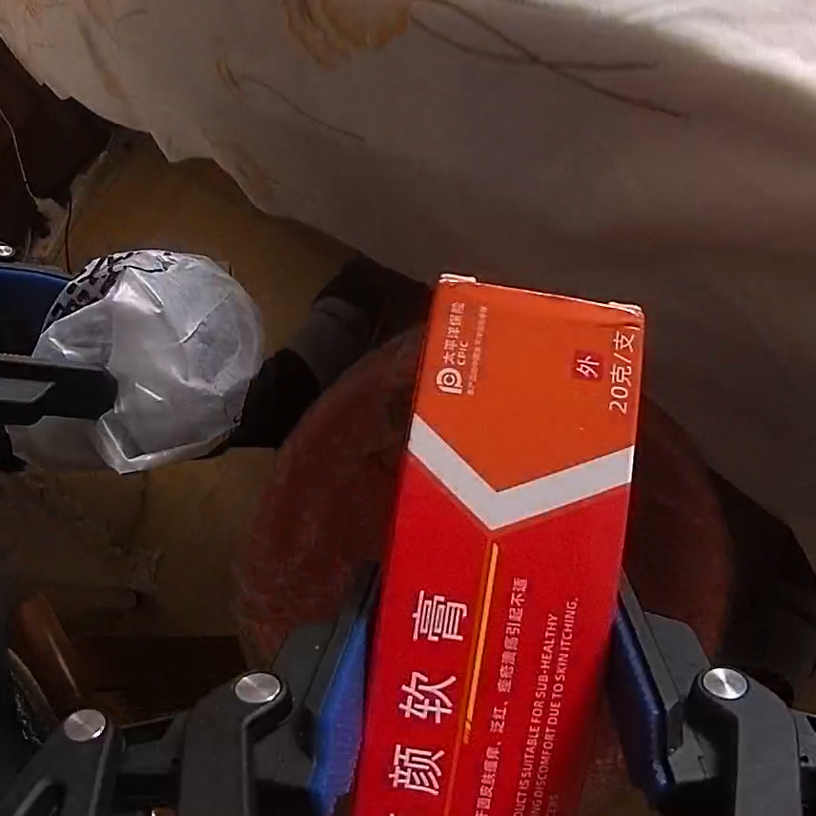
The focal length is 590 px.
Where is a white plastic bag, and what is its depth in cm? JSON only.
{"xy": [167, 322], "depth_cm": 14.7}
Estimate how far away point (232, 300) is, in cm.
17.3
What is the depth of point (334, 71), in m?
0.198
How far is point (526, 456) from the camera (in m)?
0.101
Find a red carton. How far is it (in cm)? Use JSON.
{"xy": [490, 644], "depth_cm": 9.4}
